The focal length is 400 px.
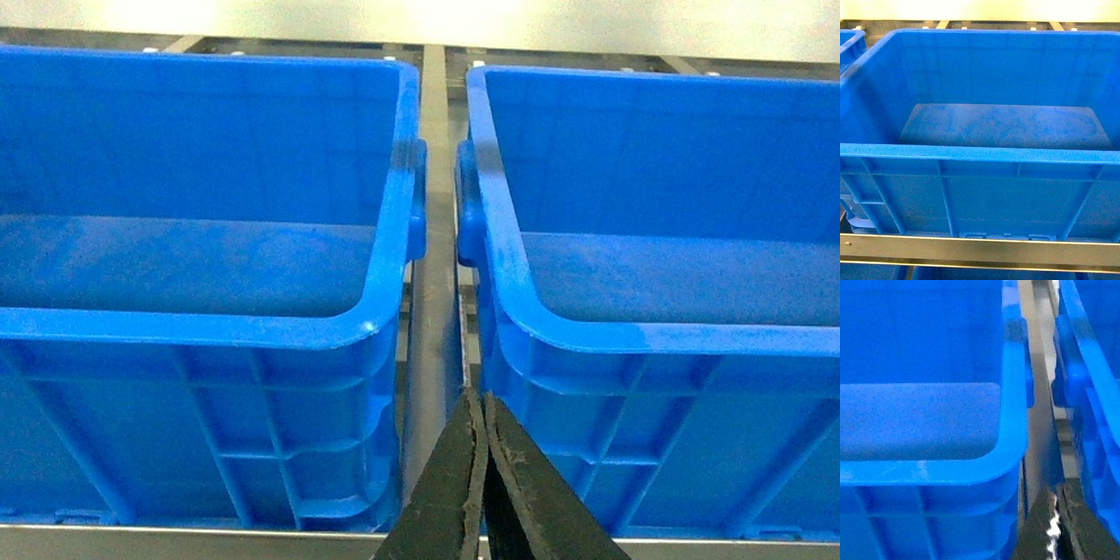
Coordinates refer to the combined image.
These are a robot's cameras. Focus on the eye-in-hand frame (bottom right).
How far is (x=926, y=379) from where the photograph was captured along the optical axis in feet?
1.689

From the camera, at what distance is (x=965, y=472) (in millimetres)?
180

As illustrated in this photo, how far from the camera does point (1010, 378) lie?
0.240 m

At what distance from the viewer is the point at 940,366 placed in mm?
500

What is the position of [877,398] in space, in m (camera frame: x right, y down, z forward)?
(-0.124, -0.026, 0.503)

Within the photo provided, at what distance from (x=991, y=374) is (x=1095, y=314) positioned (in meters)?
0.147

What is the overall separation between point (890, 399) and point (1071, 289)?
0.851ft

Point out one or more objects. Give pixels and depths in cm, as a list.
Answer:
- crates (1014, 370): 24.7 cm

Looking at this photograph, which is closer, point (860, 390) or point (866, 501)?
point (866, 501)

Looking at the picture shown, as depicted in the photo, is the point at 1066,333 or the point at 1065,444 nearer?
the point at 1066,333

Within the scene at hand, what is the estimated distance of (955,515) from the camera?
0.642 feet

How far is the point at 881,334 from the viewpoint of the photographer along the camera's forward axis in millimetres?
478

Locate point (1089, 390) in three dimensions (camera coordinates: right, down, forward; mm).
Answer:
(72, -19, 256)

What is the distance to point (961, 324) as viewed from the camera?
462 mm

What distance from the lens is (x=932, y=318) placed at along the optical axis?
460 mm

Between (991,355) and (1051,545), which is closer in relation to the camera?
(1051,545)

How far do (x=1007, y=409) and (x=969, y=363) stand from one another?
0.289 m

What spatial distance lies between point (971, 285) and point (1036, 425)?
168 mm
